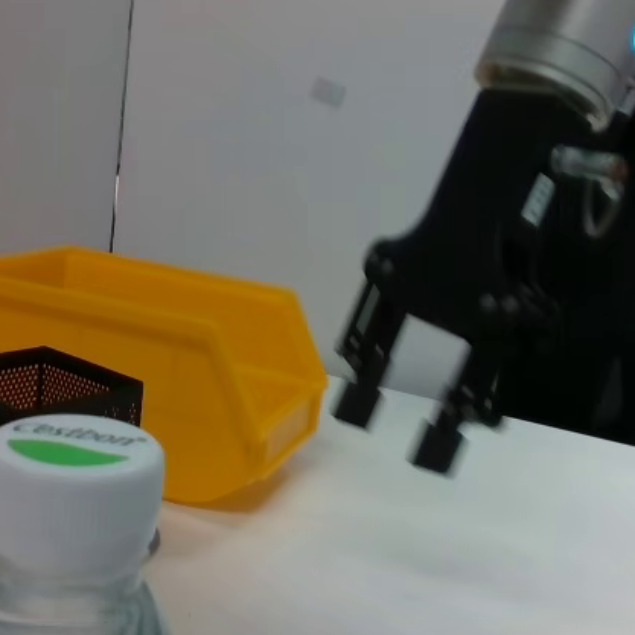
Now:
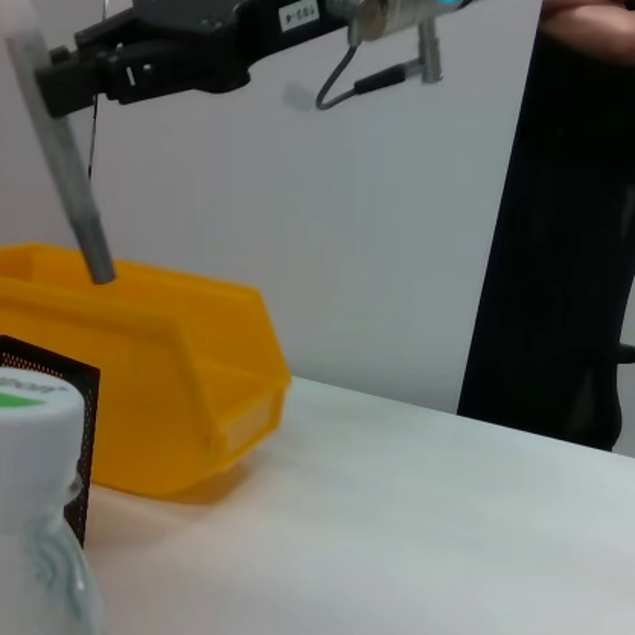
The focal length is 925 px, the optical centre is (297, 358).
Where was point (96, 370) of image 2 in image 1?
[139, 383]
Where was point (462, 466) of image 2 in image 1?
[500, 468]
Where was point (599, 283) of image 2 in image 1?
[628, 273]
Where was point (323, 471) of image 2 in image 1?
[361, 474]
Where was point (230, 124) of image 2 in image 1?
[259, 120]
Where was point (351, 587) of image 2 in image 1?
[396, 597]
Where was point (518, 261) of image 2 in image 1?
[545, 250]
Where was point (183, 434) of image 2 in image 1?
[223, 442]
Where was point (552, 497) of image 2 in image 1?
[593, 499]
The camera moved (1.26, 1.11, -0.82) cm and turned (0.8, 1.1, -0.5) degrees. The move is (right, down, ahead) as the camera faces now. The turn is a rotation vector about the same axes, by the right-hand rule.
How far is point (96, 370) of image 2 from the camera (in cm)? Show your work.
In image 1: (139, 383)
Lens distortion: small
Without the rotation = (139, 383) rotated by (-0.8, -1.1, 0.5) degrees = (120, 395)
Disparity in y = 395 - 370 = 25 px
Pixels from centre = 395 - 358 = 37 px
Depth = (focal length * move down - pixels from centre * move ahead) / disparity = (925 * 1.11 - 37 * (-0.82)) / 25 = (1026.75 - (-30.34)) / 25 = 1057.09 / 25 = 42.3 cm
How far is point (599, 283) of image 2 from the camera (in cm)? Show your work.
In image 1: (628, 273)
Lens distortion: small
Without the rotation = (628, 273) rotated by (-0.8, -1.1, 0.5) degrees = (608, 289)
Disparity in x = 608 - 599 = 9 px, too small to triangulate
Depth ~ 169.0 cm
